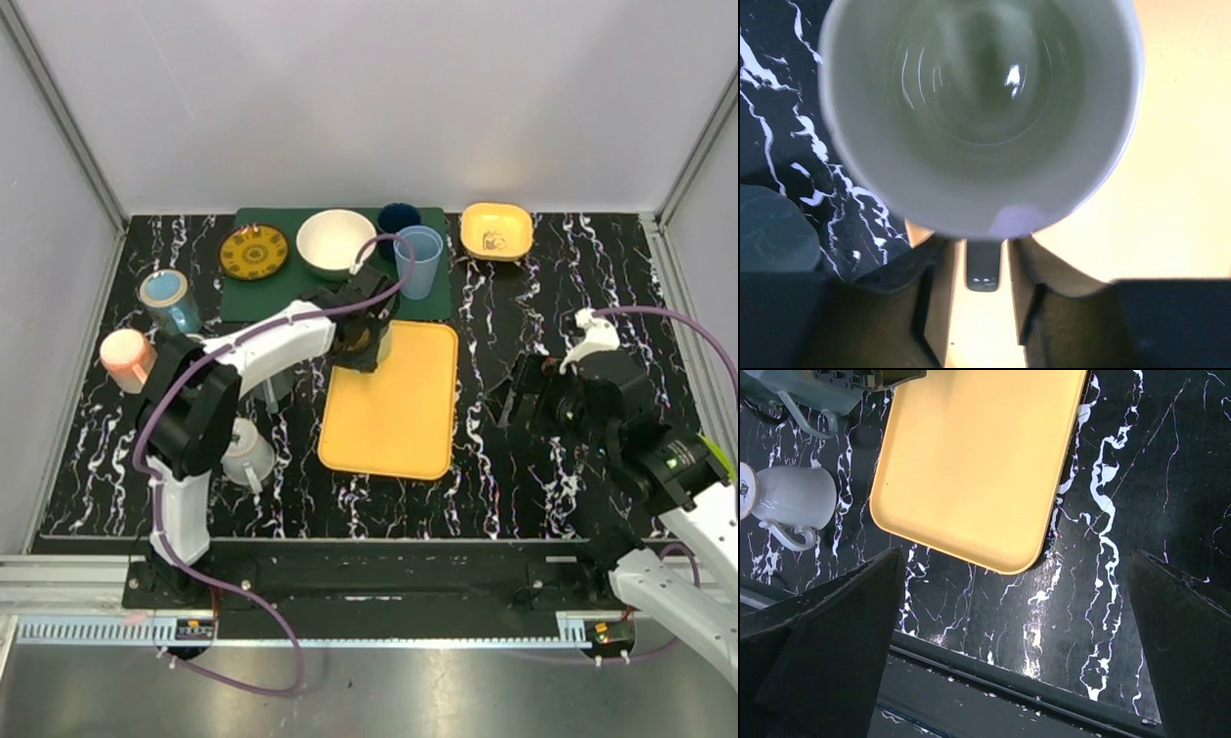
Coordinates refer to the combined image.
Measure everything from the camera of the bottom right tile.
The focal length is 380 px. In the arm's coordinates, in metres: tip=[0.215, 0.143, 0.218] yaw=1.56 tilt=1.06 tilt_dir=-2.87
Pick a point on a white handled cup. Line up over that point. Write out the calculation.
White handled cup: pixel (780, 498)
Where the gripper would land: (1122, 555)
Gap right in the picture ≈ -0.367 m
Gap up in the picture ≈ 0.068 m
Picture right, in the arm's axes = (cos(yaw), sin(yaw)) = (cos(1.56), sin(1.56)) = (0.011, 1.000)
Picture up, in the arm's axes = (-sin(yaw), cos(yaw)) = (-1.000, 0.011)
Move = gap right × picture right + gap up × picture up = -0.367 × (0.011, 1.000) + 0.068 × (-1.000, 0.011) = (-0.072, -0.366) m
Goal = tip + move = (0.215, 0.143) + (-0.072, -0.366) = (0.143, -0.223) m
Length of the move = √((-0.072)² + (-0.366)²) = 0.373 m
Already lined up (within 0.02 m)? 0.373 ≥ 0.02, so no
